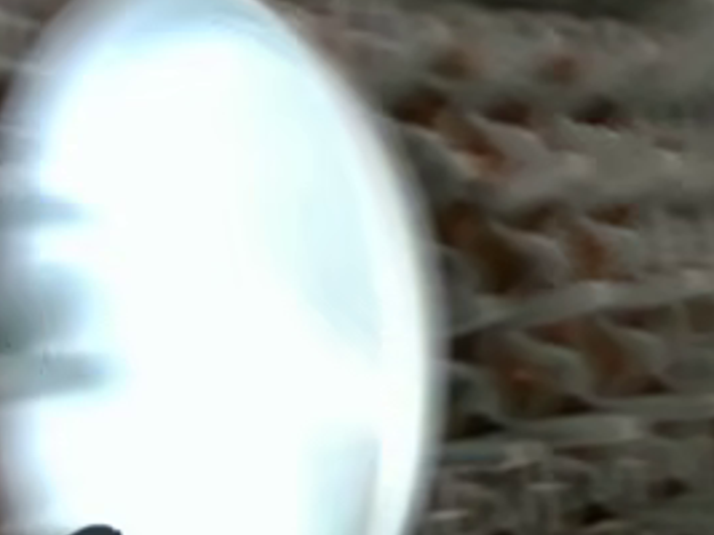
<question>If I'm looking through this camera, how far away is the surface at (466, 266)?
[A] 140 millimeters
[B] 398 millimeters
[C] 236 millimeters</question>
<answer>B</answer>
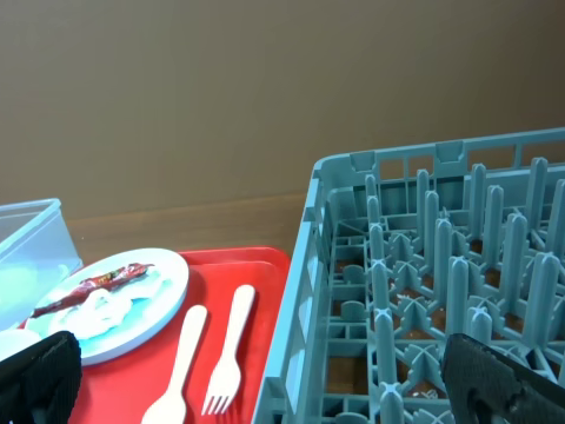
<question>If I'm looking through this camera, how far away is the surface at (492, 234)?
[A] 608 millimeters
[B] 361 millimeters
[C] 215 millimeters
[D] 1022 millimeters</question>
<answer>B</answer>
